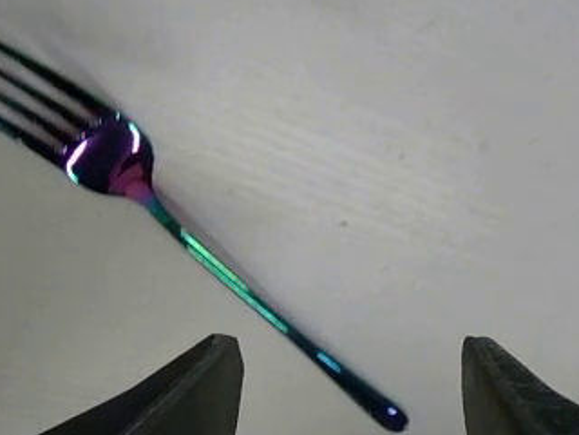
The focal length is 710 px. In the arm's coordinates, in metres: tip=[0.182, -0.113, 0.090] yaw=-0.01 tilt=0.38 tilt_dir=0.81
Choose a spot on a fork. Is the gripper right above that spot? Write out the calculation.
Fork: at (76, 133)
Spot straight below the gripper: (284, 176)
Offset right in the picture ≈ -0.054 m
Offset up in the picture ≈ 0.021 m
Picture right, in the arm's axes = (cos(yaw), sin(yaw)) = (cos(-0.01), sin(-0.01)) = (1.000, -0.010)
Picture up, in the arm's axes = (-sin(yaw), cos(yaw)) = (0.010, 1.000)
Move = offset right * picture right + offset up * picture up = -0.054 * (1.000, -0.010) + 0.021 * (0.010, 1.000) = (-0.054, 0.022) m
New position = tip + move = (0.182, -0.113) + (-0.054, 0.022) = (0.128, -0.091) m
Length of the move = sqrt((-0.054)^2 + 0.022^2) = 0.058 m
Lined up (within 0.02 m)? 0.058 >= 0.02, so no
